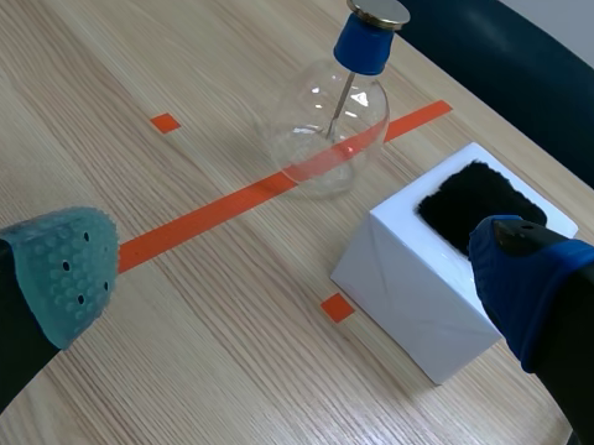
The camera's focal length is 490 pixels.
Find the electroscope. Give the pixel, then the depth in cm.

(335, 110), 36.6 cm

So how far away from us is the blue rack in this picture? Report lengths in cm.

The camera can't see the blue rack from here.

